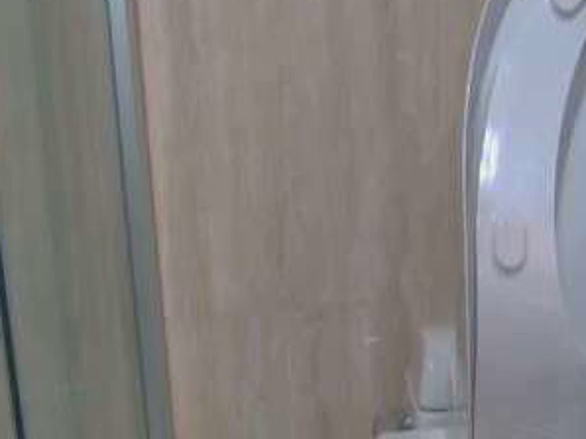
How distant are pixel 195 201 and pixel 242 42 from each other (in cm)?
18.6

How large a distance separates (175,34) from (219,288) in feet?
0.917

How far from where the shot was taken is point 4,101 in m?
0.621

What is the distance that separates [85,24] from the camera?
860mm

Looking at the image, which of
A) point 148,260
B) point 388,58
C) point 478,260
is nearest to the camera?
point 478,260

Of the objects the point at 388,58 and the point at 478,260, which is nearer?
the point at 478,260

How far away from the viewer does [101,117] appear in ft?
2.808

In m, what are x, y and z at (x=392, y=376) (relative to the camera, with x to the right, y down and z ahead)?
(0.153, 0.182, 0.967)

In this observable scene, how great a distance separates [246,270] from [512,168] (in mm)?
445

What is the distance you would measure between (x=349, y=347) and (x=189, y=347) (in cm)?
23.9

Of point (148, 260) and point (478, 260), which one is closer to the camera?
point (478, 260)

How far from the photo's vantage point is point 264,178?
0.953 m

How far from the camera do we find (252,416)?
0.964 metres

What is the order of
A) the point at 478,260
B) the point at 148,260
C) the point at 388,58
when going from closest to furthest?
the point at 478,260, the point at 148,260, the point at 388,58

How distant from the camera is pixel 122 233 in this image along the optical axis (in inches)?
31.62

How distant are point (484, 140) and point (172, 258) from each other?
49.9cm

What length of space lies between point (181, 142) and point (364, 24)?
29.5 cm

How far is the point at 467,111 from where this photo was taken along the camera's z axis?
66.2 cm

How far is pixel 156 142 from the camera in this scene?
3.137 feet

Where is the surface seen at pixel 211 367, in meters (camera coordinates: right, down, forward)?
(-0.122, 0.167, 0.964)

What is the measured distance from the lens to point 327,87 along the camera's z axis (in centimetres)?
94.4

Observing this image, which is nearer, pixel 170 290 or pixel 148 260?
pixel 148 260

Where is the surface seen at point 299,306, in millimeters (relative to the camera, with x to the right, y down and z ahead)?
(10, 98, 957)
